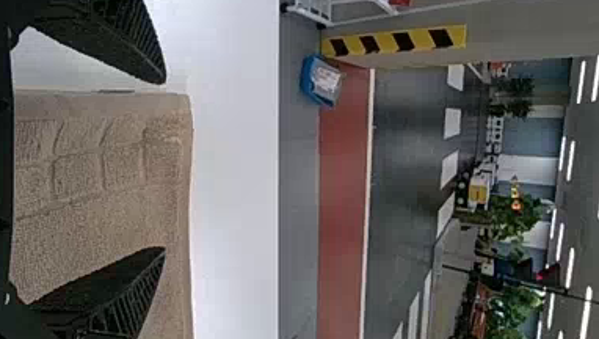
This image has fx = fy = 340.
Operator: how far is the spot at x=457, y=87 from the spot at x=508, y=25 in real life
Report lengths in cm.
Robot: 586.3 centimeters
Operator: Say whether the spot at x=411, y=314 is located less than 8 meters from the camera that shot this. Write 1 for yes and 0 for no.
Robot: 1
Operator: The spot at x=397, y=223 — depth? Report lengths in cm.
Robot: 399.9 centimeters
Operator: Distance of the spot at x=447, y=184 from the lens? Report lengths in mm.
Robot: 7002 millimeters
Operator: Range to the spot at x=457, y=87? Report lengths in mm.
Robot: 6850 millimeters
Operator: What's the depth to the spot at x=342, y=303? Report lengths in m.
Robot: 2.756 meters
